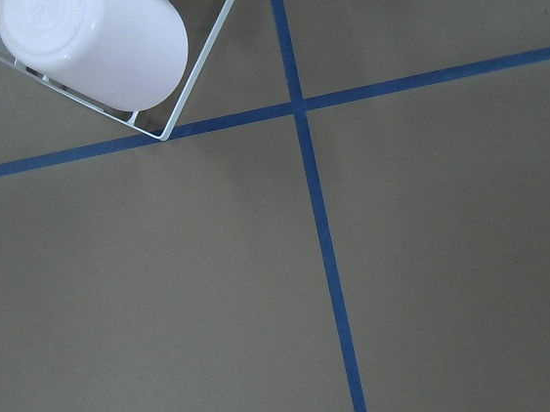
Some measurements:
point (0,31) distance from lens (cm):
21.4
point (248,287) camera distance (cm):
36.7
point (291,339) z-depth (cm):
36.6
distance from camera to point (245,235) (cm):
36.7
point (326,388) depth estimate (cm):
36.5
point (236,6) distance to camera (cm):
36.6
